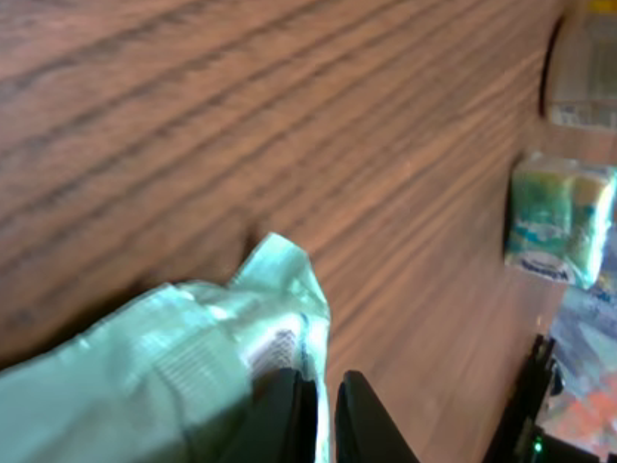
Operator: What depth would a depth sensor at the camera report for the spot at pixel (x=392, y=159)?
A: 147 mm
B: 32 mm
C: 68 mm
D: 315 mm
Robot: A
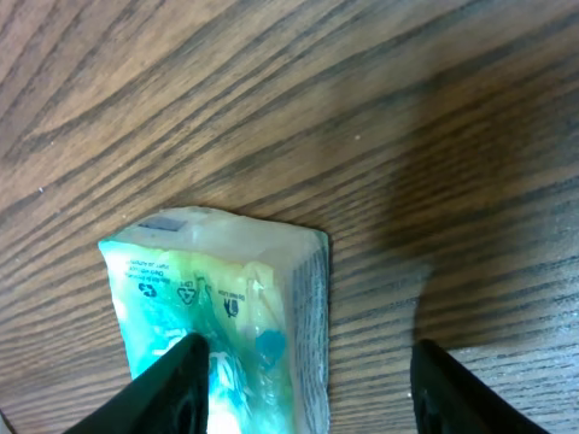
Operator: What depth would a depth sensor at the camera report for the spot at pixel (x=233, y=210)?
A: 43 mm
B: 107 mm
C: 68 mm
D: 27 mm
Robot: B
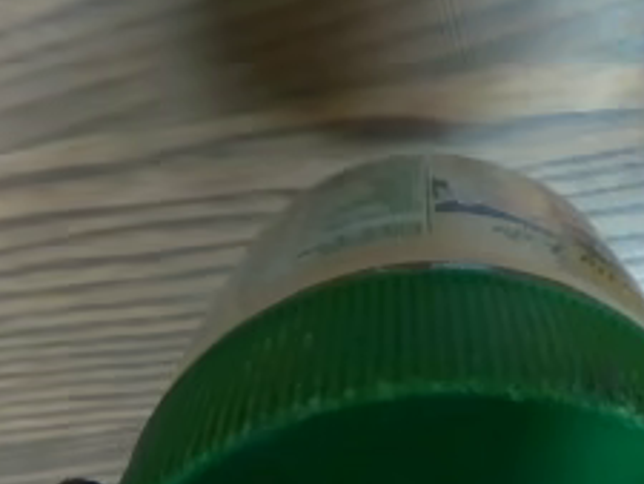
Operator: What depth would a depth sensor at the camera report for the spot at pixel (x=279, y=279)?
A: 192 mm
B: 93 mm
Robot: B
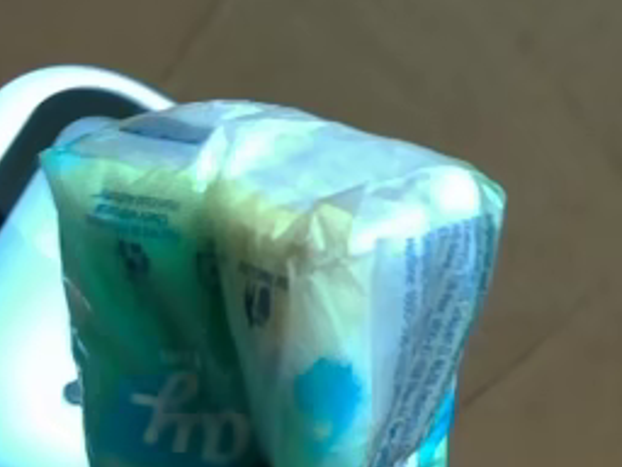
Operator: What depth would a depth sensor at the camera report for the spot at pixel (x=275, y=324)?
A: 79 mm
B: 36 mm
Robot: A
